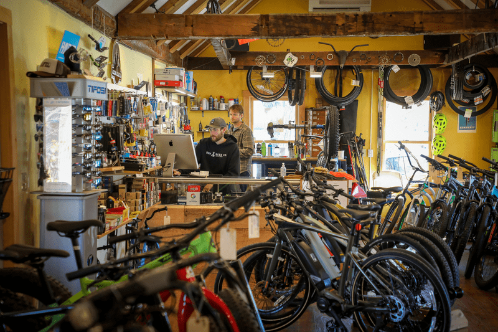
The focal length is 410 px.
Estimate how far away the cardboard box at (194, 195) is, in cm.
433.2
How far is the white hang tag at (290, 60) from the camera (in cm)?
698.8
